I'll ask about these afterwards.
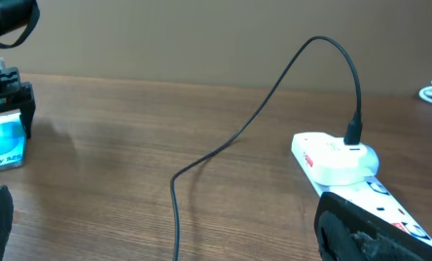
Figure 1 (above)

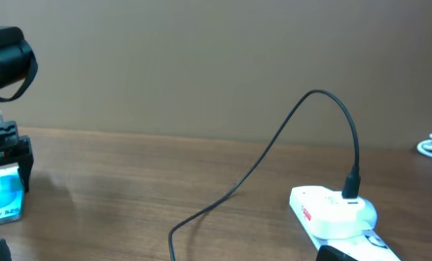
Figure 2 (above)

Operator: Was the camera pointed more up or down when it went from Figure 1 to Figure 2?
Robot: up
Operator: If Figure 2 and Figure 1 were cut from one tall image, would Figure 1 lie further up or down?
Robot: down
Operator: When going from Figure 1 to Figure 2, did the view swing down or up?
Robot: up
